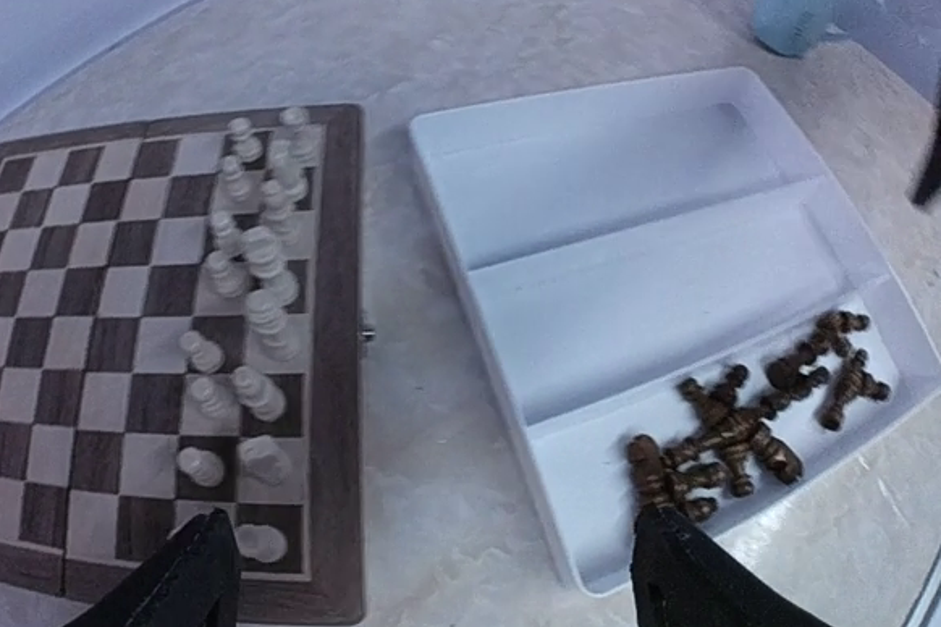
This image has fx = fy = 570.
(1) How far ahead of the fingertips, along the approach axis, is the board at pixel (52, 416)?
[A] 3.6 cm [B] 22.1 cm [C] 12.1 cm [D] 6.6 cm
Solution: [C]
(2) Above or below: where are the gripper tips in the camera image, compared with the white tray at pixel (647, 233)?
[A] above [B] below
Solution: [B]
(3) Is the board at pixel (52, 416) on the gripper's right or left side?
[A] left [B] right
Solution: [A]
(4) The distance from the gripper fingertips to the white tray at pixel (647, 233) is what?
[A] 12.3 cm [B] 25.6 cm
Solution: [B]
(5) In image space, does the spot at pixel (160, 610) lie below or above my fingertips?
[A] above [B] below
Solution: [B]
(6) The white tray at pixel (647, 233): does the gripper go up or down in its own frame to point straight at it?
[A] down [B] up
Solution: [A]
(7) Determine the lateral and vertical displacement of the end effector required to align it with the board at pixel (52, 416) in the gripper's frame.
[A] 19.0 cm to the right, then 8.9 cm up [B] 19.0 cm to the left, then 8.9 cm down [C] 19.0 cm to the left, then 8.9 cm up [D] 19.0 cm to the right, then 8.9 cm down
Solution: [B]
